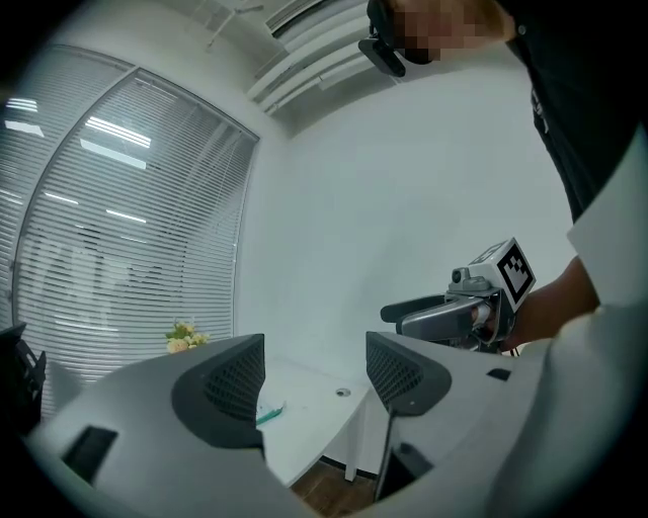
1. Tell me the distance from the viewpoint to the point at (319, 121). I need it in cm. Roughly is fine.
110 centimetres
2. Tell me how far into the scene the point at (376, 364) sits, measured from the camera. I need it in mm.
77 millimetres
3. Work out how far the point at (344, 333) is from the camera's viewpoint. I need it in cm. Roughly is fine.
71 centimetres
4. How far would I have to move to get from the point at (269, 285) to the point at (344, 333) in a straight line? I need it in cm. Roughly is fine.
56 centimetres
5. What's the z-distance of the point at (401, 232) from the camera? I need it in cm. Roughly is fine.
64 centimetres
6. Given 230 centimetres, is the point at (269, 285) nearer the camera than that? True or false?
True
